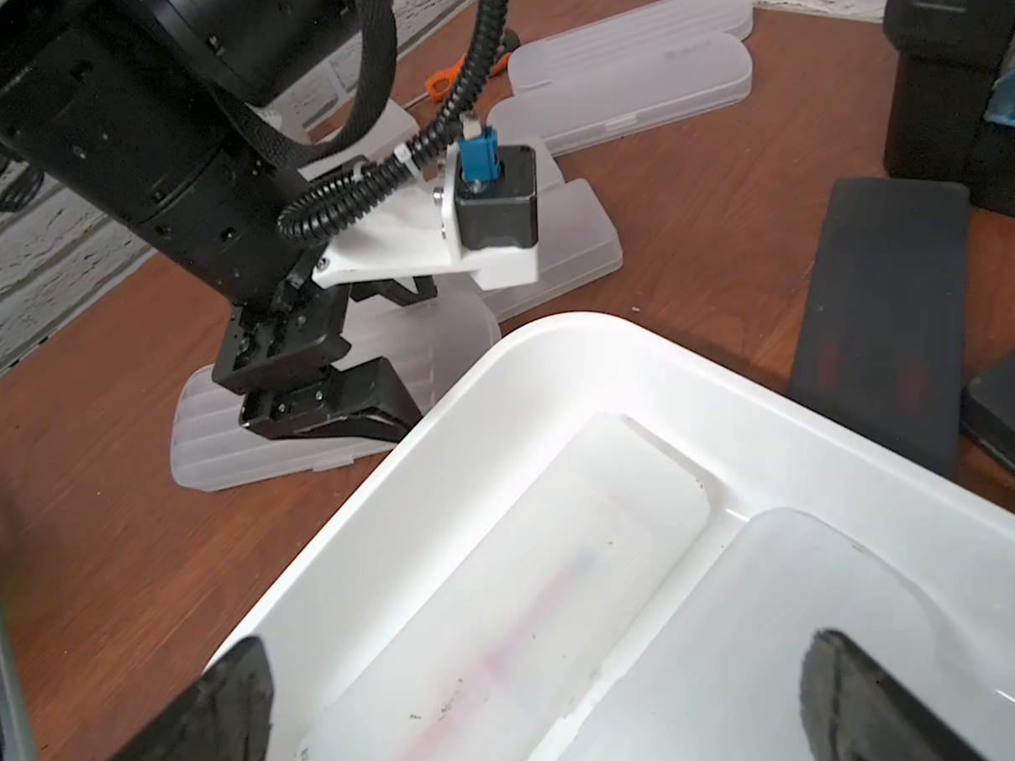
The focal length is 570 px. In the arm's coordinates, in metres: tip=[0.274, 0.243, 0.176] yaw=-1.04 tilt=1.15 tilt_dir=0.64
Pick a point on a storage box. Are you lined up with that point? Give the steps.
Storage box: at (635, 348)
Going straight down, the gripper lands at: (641, 757)
Gap right in the picture: about 0.017 m
Gap up in the picture: about 0.137 m
Picture right, in the arm's axes = (cos(yaw), sin(yaw)) = (cos(-1.04), sin(-1.04)) = (0.506, -0.862)
Picture up, in the arm's axes = (-sin(yaw), cos(yaw)) = (0.862, 0.506)
Move = gap right * picture right + gap up * picture up = 0.017 * (0.506, -0.862) + 0.137 * (0.862, 0.506) = (0.127, 0.055) m
Goal = tip + move = (0.274, 0.243) + (0.127, 0.055) = (0.401, 0.298) m
Length of the move = sqrt(0.127^2 + 0.055^2) = 0.138 m
Lined up (within 0.02 m)? 0.138 >= 0.02, so no
